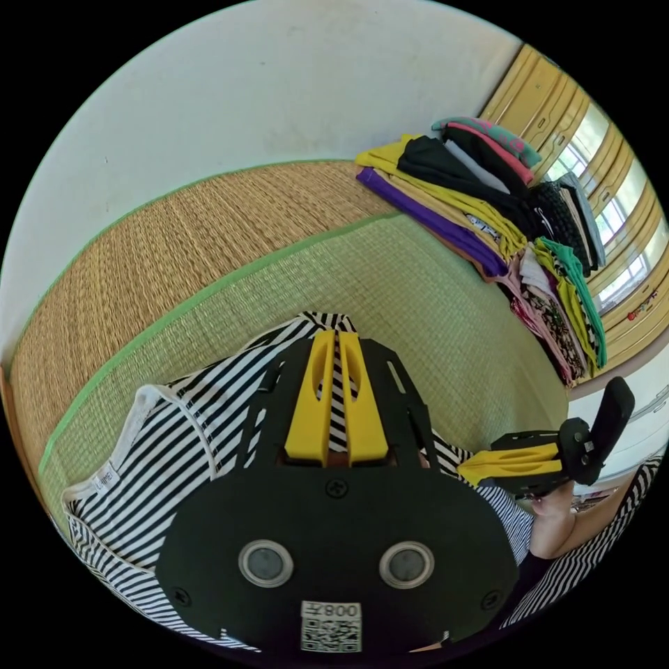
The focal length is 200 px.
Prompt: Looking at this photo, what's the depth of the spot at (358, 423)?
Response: About 7.1 cm.

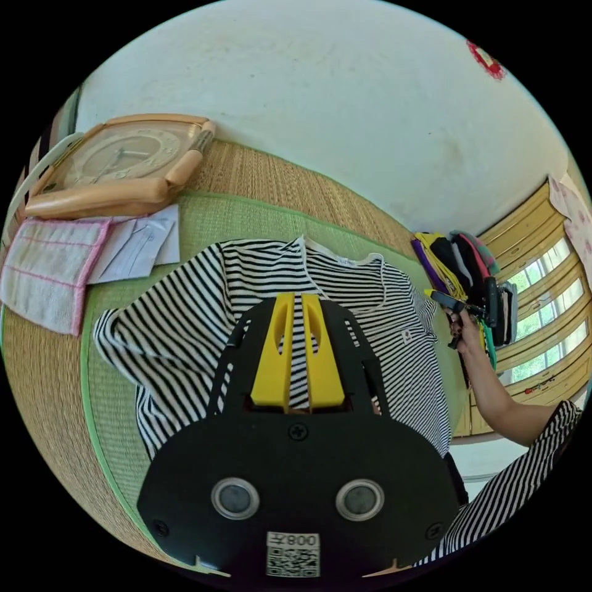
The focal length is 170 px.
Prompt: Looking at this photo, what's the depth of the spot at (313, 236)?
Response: About 43.2 cm.

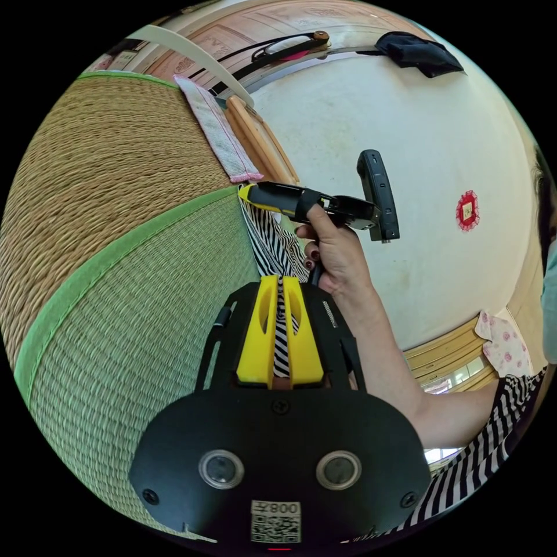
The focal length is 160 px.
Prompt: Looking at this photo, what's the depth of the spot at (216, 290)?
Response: About 18.5 cm.

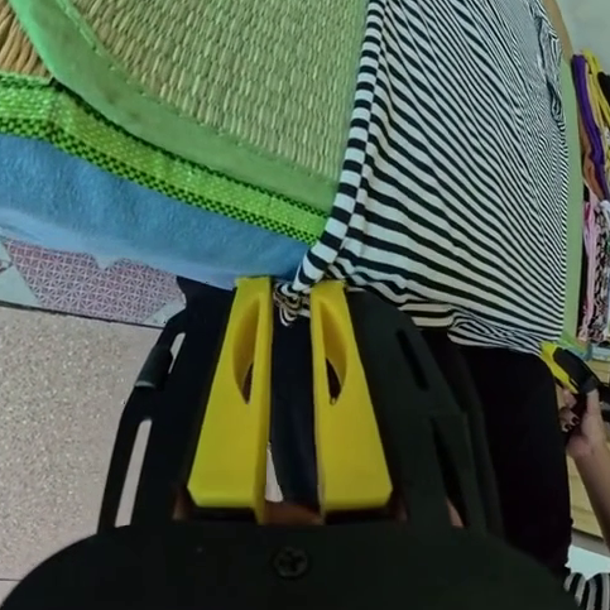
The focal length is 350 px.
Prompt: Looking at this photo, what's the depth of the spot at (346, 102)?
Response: About 17.8 cm.

